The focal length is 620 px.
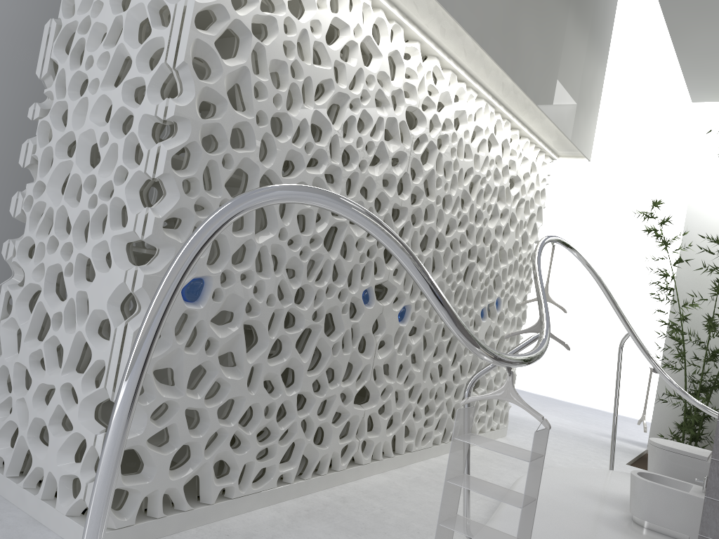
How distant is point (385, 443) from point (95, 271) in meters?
2.64

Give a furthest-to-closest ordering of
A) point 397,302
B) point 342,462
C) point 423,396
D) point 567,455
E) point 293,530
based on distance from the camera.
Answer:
point 567,455
point 423,396
point 397,302
point 342,462
point 293,530

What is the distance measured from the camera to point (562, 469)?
5.20 metres

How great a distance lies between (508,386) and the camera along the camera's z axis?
108 inches

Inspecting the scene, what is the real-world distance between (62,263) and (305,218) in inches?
52.8

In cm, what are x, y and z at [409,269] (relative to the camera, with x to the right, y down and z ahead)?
(17, 0, 210)

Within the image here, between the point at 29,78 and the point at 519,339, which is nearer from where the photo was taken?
the point at 29,78

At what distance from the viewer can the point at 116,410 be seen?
1730 mm

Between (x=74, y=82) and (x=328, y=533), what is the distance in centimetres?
278

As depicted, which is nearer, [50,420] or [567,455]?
[50,420]

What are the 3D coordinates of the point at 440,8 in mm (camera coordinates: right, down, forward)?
(506, -1631, 3883)

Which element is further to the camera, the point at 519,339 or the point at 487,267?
the point at 519,339

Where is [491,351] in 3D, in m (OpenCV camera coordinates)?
(0.53, 0.33, 2.47)

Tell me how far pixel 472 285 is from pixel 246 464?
2924 millimetres

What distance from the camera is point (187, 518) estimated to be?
3.15 meters

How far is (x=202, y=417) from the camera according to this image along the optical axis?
3.18 metres

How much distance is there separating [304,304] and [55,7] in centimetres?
292

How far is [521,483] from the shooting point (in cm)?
453

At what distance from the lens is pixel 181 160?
121 inches

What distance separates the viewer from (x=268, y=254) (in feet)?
11.1

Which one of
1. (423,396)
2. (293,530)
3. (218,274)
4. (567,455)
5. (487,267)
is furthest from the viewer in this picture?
(567,455)

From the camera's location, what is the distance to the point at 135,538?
2891mm

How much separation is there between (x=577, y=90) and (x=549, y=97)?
31.3 inches
